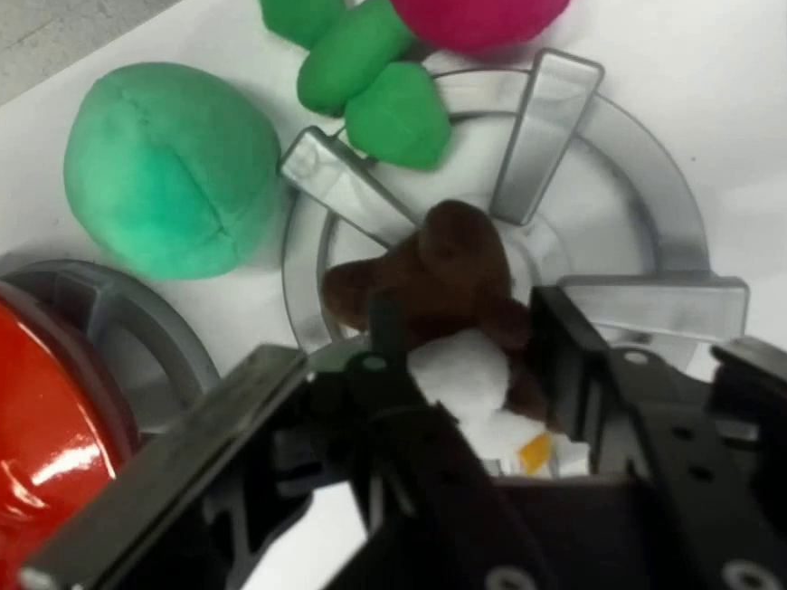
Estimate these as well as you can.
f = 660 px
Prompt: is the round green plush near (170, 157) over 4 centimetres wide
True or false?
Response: true

